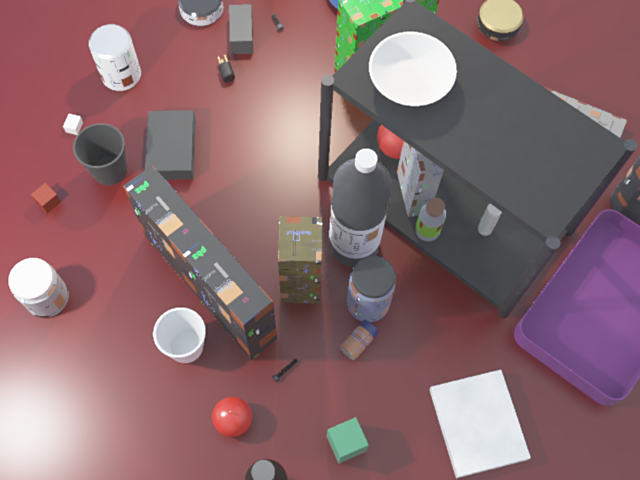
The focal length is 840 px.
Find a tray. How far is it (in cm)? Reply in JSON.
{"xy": [592, 312], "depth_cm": 142.6}
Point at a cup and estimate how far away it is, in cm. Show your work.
Location: (180, 334)
Opposite edges: (154, 335), (204, 335)
Apparent span = 204 − 154 = 50 px
Physical span ≈ 8.5 cm
Distance = focal length × physical span / apparent span = 840 × 8.5 / 50 = 142.8 cm
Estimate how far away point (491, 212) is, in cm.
138.7
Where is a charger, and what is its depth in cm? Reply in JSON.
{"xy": [226, 71], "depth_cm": 157.4}
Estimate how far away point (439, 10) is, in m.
1.669
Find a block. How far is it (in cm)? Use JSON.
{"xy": [73, 124], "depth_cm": 153.0}
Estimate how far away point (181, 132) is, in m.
1.509
